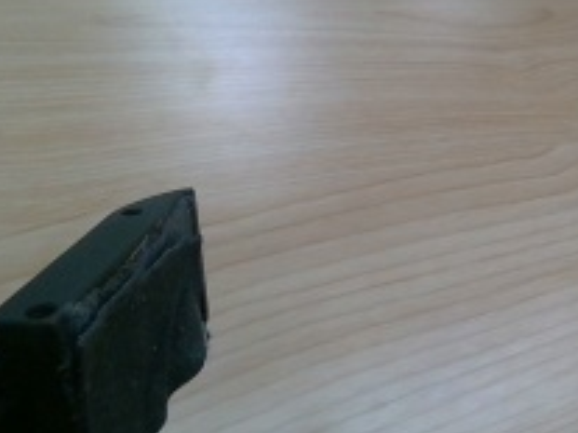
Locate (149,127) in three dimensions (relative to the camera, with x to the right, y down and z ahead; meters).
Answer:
(-0.042, -0.028, 0.200)

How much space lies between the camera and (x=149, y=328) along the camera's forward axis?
8.3 centimetres

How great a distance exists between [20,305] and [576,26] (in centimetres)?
29.7

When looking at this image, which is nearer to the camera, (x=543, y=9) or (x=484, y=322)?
(x=484, y=322)

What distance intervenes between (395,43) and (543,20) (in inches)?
3.61

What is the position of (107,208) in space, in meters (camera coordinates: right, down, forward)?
(-0.048, -0.002, 0.176)

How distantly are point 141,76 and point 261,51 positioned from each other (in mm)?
46

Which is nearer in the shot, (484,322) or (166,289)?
(166,289)

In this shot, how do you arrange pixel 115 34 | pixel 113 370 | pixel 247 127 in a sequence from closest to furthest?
pixel 113 370
pixel 247 127
pixel 115 34

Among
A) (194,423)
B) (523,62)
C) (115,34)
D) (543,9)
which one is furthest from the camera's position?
(543,9)

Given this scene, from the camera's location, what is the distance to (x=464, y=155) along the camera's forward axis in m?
0.21

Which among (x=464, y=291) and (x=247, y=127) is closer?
(x=464, y=291)

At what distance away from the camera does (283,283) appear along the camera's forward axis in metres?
0.17

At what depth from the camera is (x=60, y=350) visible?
6.7 centimetres

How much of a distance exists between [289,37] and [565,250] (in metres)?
0.13

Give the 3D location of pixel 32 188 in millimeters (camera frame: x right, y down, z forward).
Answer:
(-68, -8, 178)

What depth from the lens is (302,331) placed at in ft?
0.51

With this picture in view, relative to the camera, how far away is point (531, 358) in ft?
0.51

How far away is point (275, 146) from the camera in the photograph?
0.20 meters

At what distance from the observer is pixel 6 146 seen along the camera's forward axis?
0.615 ft

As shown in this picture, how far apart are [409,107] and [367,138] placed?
2.7 cm

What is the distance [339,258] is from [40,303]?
0.11m

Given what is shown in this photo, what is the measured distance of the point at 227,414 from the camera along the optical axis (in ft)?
0.46
